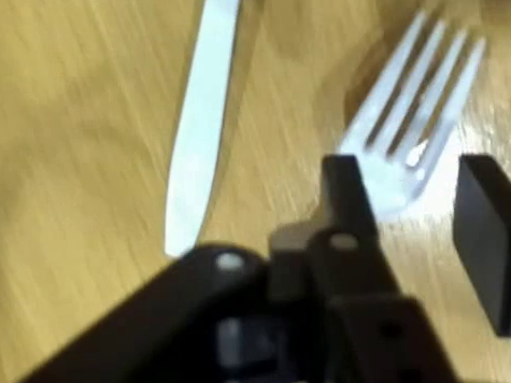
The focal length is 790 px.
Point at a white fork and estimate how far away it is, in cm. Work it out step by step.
Location: (396, 176)
Opposite edges: (366, 96), (447, 138)
Size in pixels = √((447 − 366)² + (138 − 96)²) = 91 px
Physical size ≈ 2.3 cm
Distance from the camera = focal length × physical size / size in pixels = 790 × 2.3 / 91 = 20.0 cm
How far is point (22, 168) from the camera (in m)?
0.248
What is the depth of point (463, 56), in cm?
19.3
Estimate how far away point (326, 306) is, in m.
0.105
